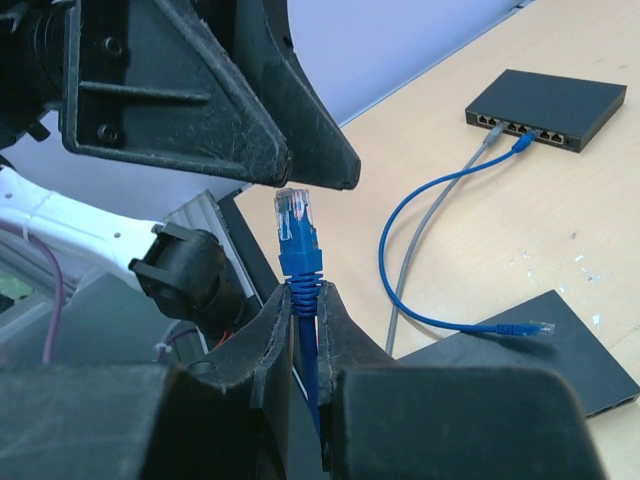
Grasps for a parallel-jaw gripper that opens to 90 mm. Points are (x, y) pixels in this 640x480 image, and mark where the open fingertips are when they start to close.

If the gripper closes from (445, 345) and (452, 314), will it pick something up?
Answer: No

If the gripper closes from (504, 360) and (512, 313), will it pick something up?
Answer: Yes

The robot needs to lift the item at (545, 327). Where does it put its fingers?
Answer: [[503, 353], [507, 319]]

